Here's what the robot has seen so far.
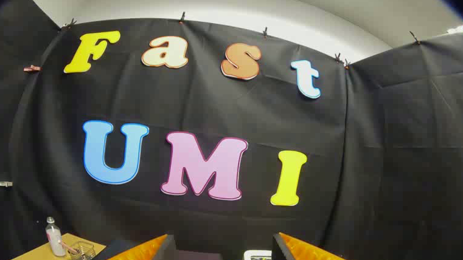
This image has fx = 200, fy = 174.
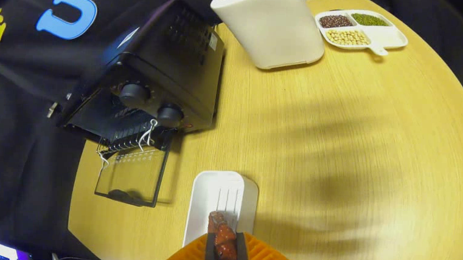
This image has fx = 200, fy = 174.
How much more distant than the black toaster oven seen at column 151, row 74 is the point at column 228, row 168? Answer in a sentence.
The point at column 228, row 168 is more remote from the camera than the black toaster oven seen at column 151, row 74 by 48 millimetres.
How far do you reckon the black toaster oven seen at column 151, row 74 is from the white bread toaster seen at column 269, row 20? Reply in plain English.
Straight-line distance, the black toaster oven seen at column 151, row 74 to the white bread toaster seen at column 269, row 20: 163 millimetres.
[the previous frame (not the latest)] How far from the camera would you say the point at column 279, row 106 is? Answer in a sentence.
The point at column 279, row 106 is at a depth of 963 millimetres.
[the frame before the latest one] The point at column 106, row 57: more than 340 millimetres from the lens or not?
Yes
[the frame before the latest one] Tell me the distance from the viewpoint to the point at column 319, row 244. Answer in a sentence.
From the lens, the point at column 319, row 244 is about 854 millimetres away.
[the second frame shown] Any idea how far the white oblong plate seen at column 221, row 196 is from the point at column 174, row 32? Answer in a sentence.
Going straight from the white oblong plate seen at column 221, row 196 to the point at column 174, row 32 covers 283 millimetres.
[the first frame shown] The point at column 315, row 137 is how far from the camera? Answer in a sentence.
The camera is separated from the point at column 315, row 137 by 967 millimetres.
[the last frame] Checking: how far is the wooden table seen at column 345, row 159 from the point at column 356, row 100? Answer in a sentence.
The real-world distance between the wooden table seen at column 345, row 159 and the point at column 356, row 100 is approximately 94 millimetres.
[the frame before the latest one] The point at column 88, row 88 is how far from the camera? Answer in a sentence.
The estimated depth of the point at column 88, row 88 from the camera is 789 millimetres.
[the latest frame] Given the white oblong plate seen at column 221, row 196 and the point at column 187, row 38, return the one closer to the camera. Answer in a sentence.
When the white oblong plate seen at column 221, row 196 and the point at column 187, row 38 are compared by distance to the camera, the closer is the white oblong plate seen at column 221, row 196.
